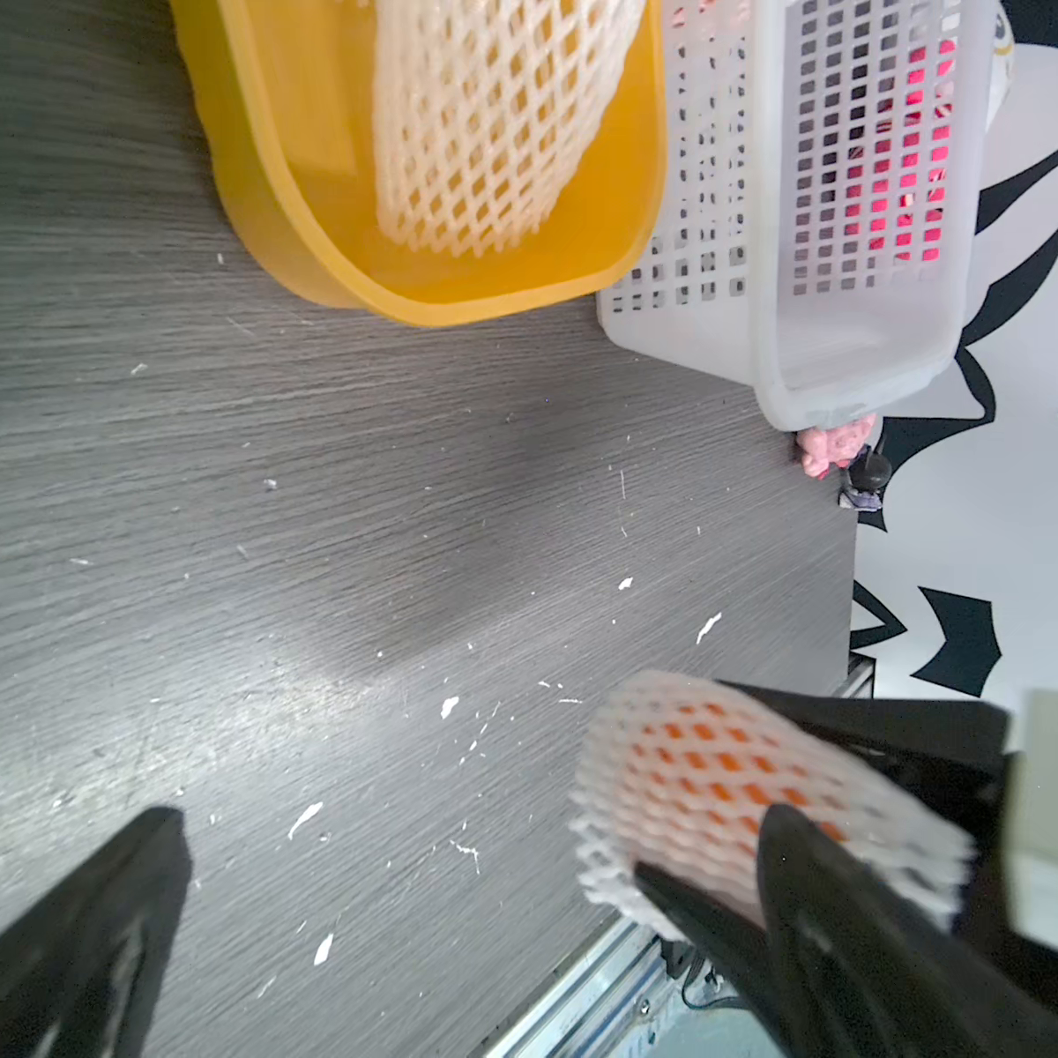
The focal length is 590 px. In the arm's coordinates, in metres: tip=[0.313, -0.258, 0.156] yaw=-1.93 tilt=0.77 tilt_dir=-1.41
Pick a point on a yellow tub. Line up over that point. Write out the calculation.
Yellow tub: at (291, 239)
Where the gripper would land: (197, 633)
Offset right in the image ≈ 0.010 m
Offset up in the image ≈ 0.106 m
Image right, in the arm's axes = (cos(yaw), sin(yaw)) = (cos(-1.93), sin(-1.93)) = (-0.352, -0.936)
Image up, in the arm's axes = (-sin(yaw), cos(yaw)) = (0.936, -0.352)
Move = offset right × image right + offset up × image up = 0.010 × (-0.352, -0.936) + 0.106 × (0.936, -0.352) = (0.096, -0.047) m
New position = tip + move = (0.313, -0.258) + (0.096, -0.047) = (0.409, -0.305) m
Distance to move = √(0.096² + (-0.047)²) = 0.107 m
Lined up before moving (within 0.02 m)? 0.107 ≥ 0.02, so no
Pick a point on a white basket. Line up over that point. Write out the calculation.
White basket: at (860, 376)
Where the gripper would land: (197, 633)
Offset right in the image ≈ 0.275 m
Offset up in the image ≈ 0.086 m
Image right, in the arm's axes = (cos(yaw), sin(yaw)) = (cos(-1.93), sin(-1.93)) = (-0.352, -0.936)
Image up, in the arm's axes = (-sin(yaw), cos(yaw)) = (0.936, -0.352)
Move = offset right × image right + offset up × image up = 0.275 × (-0.352, -0.936) + 0.086 × (0.936, -0.352) = (-0.016, -0.288) m
New position = tip + move = (0.313, -0.258) + (-0.016, -0.288) = (0.297, -0.546) m
Distance to move = √((-0.016)² + (-0.288)²) = 0.288 m
Lined up before moving (within 0.02 m)? 0.288 ≥ 0.02, so no
